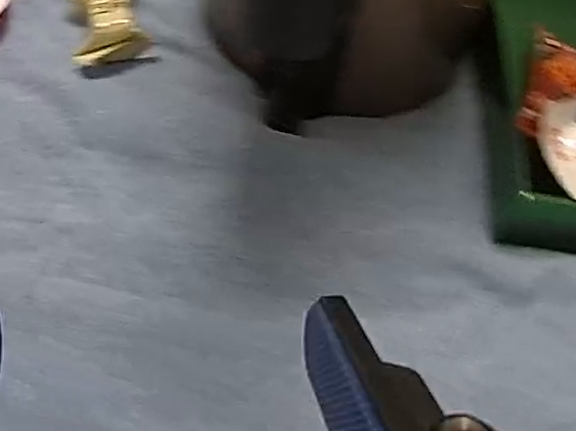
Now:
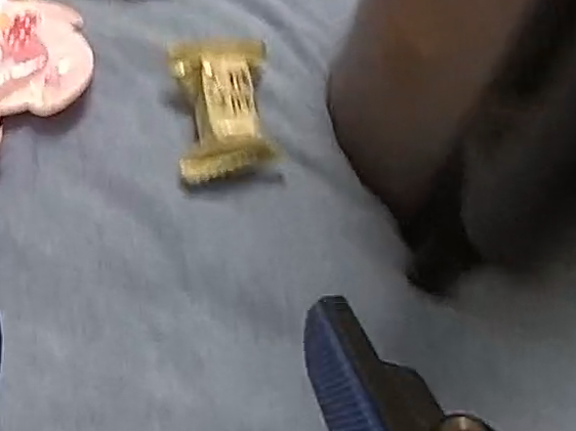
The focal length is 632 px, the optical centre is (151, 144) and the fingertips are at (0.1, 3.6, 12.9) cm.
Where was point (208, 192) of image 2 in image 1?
[98, 75]
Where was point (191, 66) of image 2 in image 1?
out of view
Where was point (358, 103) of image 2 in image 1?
[214, 0]
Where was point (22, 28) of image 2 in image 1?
out of view
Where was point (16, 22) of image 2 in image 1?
out of view
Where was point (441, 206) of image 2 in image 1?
[278, 61]
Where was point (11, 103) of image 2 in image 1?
out of view
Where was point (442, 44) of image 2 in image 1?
out of view
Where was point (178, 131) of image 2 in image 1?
[76, 37]
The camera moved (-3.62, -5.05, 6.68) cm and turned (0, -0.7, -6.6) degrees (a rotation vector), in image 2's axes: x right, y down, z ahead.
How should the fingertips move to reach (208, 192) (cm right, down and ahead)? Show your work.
Match in image 1: (98, 75)
Lens distortion: small
Without the rotation = (98, 75) rotated by (0, 0.7, 6.6) degrees = (114, 70)
Disparity in y = 70 − 192 = -122 px
Pixels from centre = 70 − 144 = -74 px
Depth = (focal length × move down − pixels from centre × move ahead) / disparity = (632 × (-5.05) − (-74) × 6.68) / (-122) = (-3191.6 − (-494.32)) / (-122) = -2697.28 / (-122) = 22.1 cm
Right of the camera = (x − centre x) × depth / focal length = (208 − 151) × 22.1 / 632 = 2.0 cm
Down from the camera = (y − centre y) × depth / focal length = (192 − 144) × 22.1 / 632 = 1.7 cm
From the fingertips = (right, down, depth) − fingertips = (2.0, 1.7, 22.1) − (0.1, 3.6, 12.9) = (1.9, -1.9, 9.2) cm
Would closing now pinch that exact spot? no
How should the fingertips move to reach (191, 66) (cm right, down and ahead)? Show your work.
Match in image 1: out of view, so can't triangulate
Depth ≈ 23.5 cm
Right of the camera = (x − centre x) × depth / focal length = (191 − 151) × 23.5 / 632 = 1.5 cm
Down from the camera = (y − centre y) × depth / focal length = (66 − 144) × 23.5 / 632 = -2.9 cm
From the fingertips = (right, down, depth) − fingertips = (1.5, -2.9, 23.5) − (0.1, 3.6, 12.9) = (1.4, -6.5, 10.6) cm
Would closing now pinch that exact spot? no
